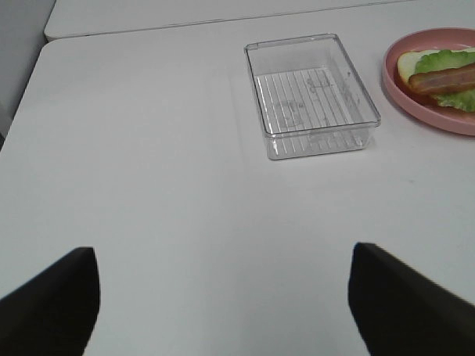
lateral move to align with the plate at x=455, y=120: right: 27.9 centimetres
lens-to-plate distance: 46.2 centimetres
